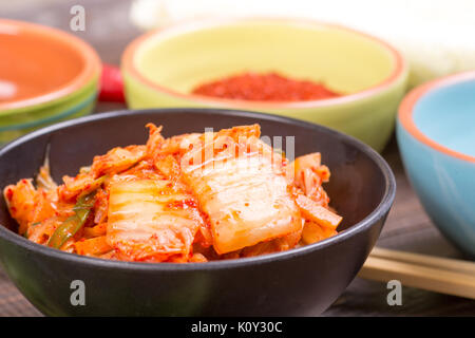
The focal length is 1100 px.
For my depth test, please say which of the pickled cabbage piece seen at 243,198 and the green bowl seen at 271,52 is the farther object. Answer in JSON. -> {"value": "green bowl"}
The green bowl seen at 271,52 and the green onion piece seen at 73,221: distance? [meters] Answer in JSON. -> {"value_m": 0.222}
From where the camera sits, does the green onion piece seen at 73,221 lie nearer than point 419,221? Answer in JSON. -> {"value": true}
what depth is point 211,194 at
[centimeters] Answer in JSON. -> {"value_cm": 35.3}
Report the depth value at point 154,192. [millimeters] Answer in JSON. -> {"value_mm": 357}
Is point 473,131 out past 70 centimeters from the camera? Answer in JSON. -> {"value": false}
